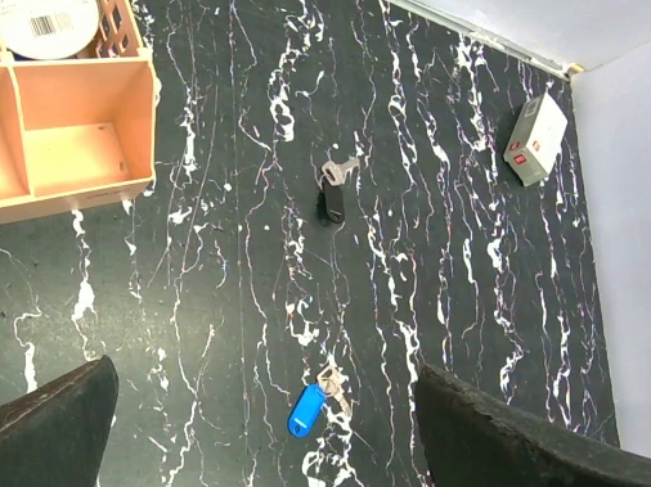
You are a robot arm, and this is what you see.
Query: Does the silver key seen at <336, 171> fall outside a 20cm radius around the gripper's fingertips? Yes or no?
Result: yes
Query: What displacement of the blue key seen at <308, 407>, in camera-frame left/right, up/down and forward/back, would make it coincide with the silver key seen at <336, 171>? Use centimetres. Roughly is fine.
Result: right: 3, up: 22, forward: 6
